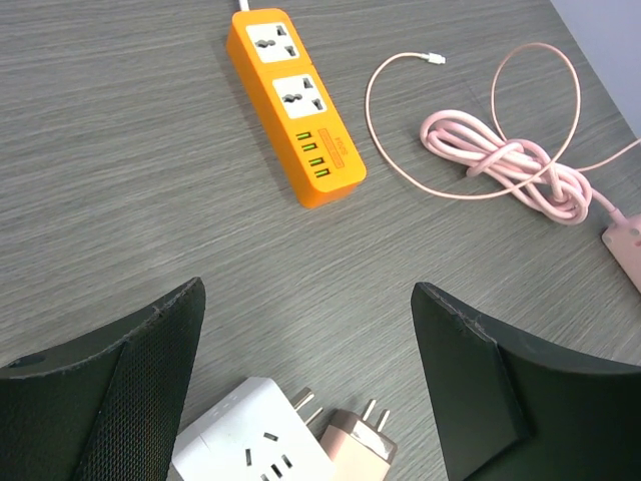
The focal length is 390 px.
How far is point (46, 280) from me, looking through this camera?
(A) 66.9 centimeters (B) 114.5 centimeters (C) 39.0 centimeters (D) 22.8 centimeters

(D)

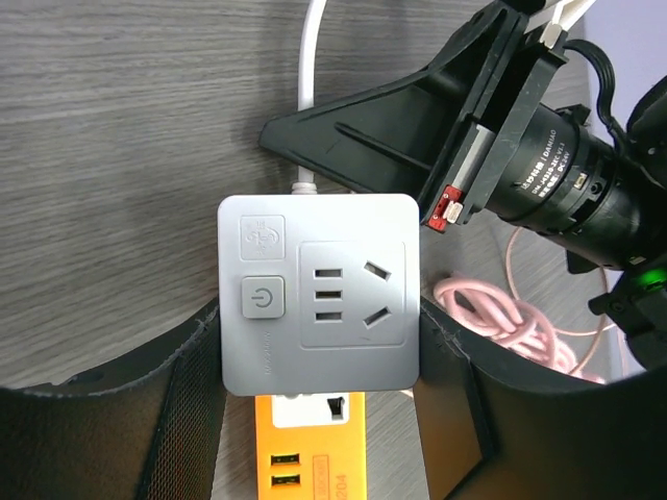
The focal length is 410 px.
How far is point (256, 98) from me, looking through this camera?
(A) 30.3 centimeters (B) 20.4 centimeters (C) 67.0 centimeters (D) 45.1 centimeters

(B)

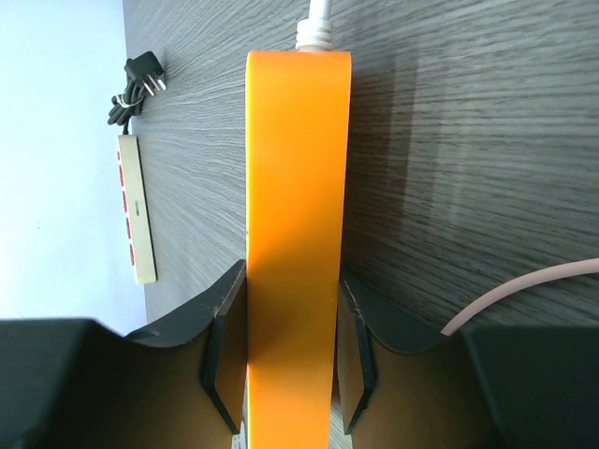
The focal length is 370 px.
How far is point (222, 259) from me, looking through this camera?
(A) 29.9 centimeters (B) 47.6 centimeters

(A)

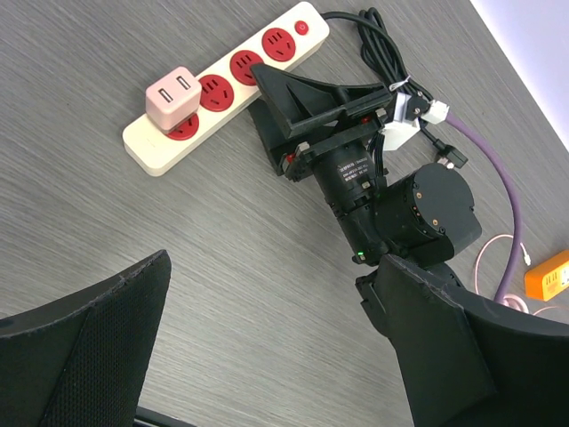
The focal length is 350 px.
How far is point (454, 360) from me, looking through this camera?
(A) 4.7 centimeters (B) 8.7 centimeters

(B)

